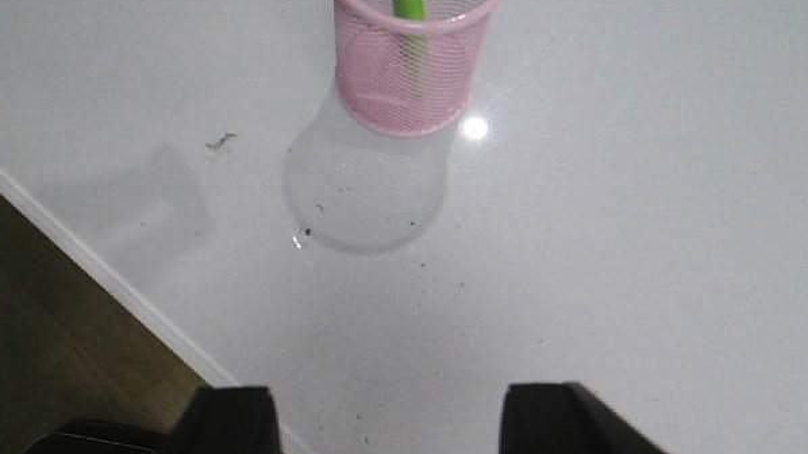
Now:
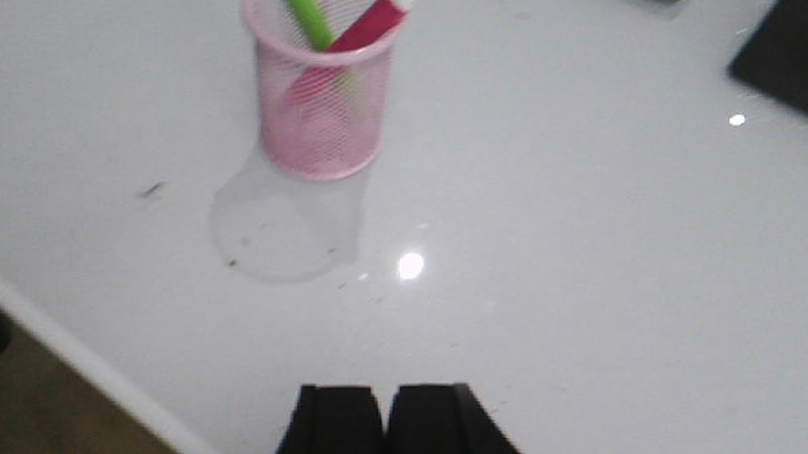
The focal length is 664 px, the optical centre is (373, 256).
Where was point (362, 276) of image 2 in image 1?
[445, 255]
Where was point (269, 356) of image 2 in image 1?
[344, 338]
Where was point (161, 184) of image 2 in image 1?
[230, 135]
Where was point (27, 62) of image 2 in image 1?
out of view
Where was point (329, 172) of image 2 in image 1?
[411, 127]
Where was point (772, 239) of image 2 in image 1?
out of view
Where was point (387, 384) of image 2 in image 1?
[462, 376]
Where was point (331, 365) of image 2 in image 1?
[407, 352]
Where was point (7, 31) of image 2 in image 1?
out of view
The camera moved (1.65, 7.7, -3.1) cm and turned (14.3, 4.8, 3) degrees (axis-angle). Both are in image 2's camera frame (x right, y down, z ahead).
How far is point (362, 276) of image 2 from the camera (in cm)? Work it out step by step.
Match in image 1: (445, 255)
Lens distortion: small
Corrected for the turn = (445, 255) rotated by (-14.3, -4.8, -3) degrees = (394, 421)
Shift in y = 421 − 276 = 145 px
Pixels from centre = 421 − 256 = 165 px
Depth = (focal length × move down − pixels from centre × move ahead) ÷ shift = (664 × 7.7 − 165 × (-3.1)) ÷ 145 = (5112.8 − (-511.5)) ÷ 145 = 5624.3 ÷ 145 = 38.8 cm
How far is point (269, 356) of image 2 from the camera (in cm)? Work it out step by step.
Match in image 1: (344, 338)
Lens distortion: small
Corrected for the turn = (344, 338) rotated by (-14.3, -4.8, -3) degrees = (293, 520)
Shift in y = 520 − 356 = 164 px
Pixels from centre = 520 − 256 = 264 px
Depth = (focal length × move down − pixels from centre × move ahead) ÷ shift = (664 × 7.7 − 264 × (-3.1)) ÷ 164 = (5112.8 − (-818.4)) ÷ 164 = 5931.2 ÷ 164 = 36.2 cm
